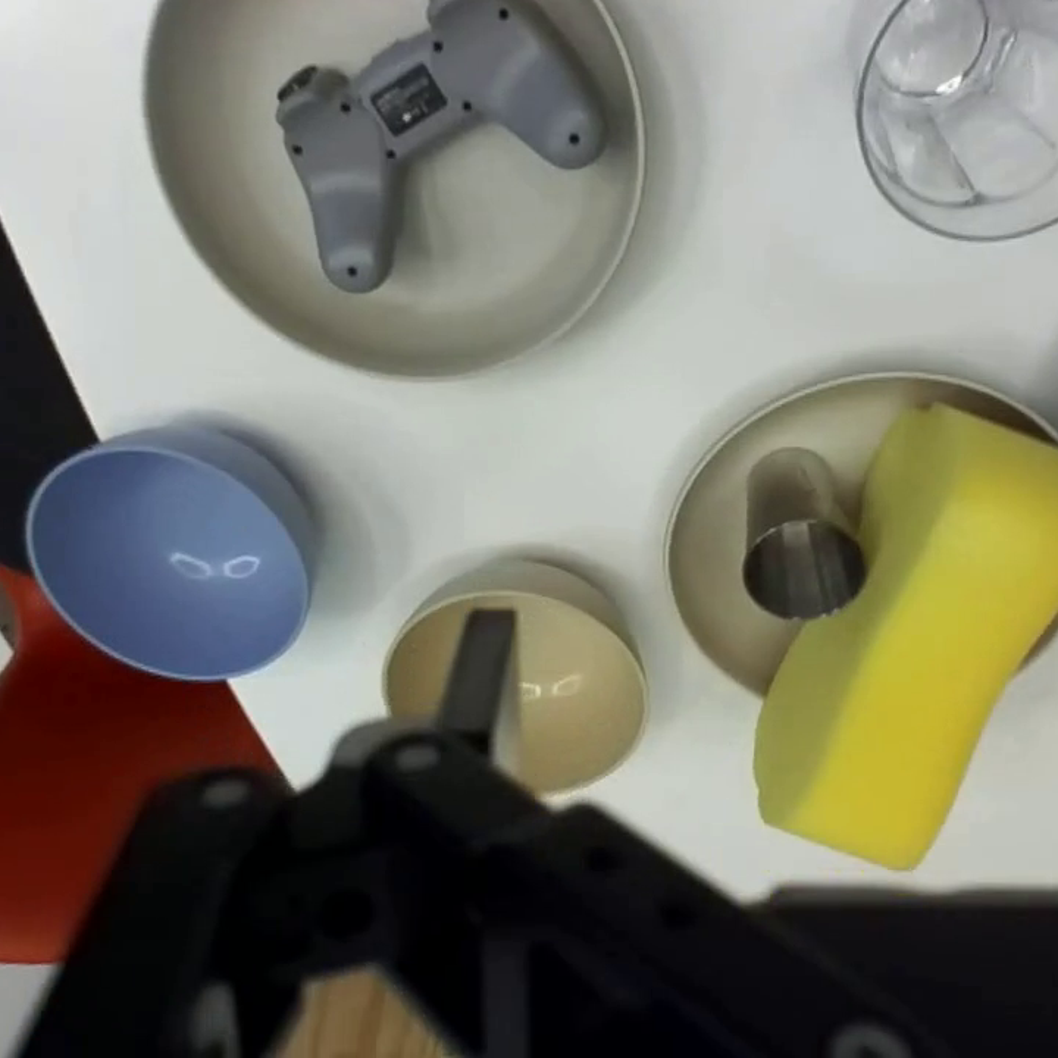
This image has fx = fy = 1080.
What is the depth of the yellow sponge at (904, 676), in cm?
50.0
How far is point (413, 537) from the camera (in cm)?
64.3
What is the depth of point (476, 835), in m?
0.097
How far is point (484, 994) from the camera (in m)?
0.099
